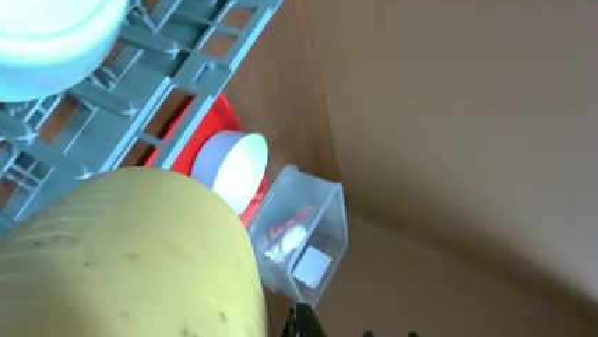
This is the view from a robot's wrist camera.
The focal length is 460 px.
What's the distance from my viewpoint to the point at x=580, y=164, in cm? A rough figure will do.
That's 65 cm.
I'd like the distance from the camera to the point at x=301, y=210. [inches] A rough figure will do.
Around 30 in.
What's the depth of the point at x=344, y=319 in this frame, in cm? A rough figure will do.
Approximately 119 cm.
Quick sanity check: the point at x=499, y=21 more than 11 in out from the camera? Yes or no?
Yes.
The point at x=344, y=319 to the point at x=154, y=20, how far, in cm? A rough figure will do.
Best guess: 98 cm.
